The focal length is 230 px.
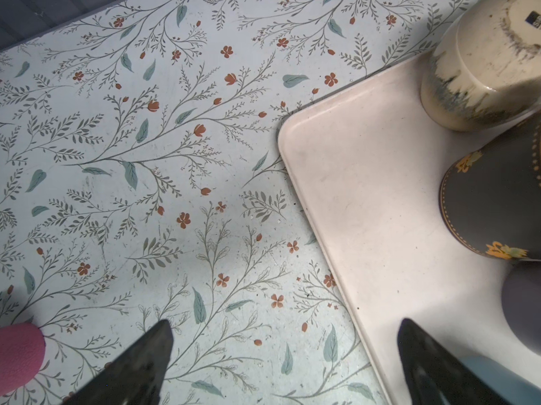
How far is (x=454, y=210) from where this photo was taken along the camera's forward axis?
0.202 metres

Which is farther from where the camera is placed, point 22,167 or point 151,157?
point 22,167

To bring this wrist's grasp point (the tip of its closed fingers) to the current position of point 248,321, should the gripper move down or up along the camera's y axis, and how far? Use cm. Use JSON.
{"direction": "down", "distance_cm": 6.5}

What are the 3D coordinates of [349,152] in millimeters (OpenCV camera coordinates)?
(90, -53, 252)

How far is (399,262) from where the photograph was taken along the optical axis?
22.3 centimetres

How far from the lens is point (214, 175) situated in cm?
27.5

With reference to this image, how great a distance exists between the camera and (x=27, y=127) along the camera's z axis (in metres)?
0.330

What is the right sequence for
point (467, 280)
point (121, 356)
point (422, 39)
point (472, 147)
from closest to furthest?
point (121, 356) → point (467, 280) → point (472, 147) → point (422, 39)

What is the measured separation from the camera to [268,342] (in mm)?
232

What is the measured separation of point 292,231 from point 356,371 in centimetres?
13.9

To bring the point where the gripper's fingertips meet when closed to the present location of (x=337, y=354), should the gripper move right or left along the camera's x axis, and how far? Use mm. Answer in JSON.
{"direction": "right", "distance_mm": 60}

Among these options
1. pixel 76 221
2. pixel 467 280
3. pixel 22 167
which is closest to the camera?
pixel 467 280

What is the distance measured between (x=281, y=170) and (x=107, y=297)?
23.9cm

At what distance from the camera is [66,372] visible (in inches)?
10.19

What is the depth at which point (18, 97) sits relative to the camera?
0.343 metres

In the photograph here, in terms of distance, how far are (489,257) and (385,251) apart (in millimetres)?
95

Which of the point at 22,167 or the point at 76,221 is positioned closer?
the point at 76,221

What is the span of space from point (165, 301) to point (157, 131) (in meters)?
0.193

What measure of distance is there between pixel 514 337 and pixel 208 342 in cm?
29.3

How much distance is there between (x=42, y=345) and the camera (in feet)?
0.874

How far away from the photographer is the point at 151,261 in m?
0.268

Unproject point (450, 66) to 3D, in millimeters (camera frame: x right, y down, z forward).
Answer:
(157, -112, 189)

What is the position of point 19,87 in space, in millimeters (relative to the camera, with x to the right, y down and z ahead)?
(-357, -155, 346)

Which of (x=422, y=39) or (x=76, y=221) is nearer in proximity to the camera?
(x=422, y=39)

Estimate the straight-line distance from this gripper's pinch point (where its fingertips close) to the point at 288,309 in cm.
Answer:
15.0

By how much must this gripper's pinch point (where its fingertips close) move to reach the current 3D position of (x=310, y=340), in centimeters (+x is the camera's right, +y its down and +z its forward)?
(3.4, 7.9, 13.0)
